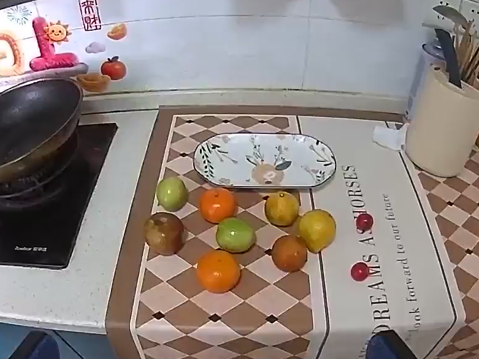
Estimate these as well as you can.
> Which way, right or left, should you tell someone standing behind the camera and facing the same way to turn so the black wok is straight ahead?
left
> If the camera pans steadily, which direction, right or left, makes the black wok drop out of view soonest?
right
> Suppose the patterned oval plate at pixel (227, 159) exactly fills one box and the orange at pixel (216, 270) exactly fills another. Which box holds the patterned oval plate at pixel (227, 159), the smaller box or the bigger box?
the bigger box
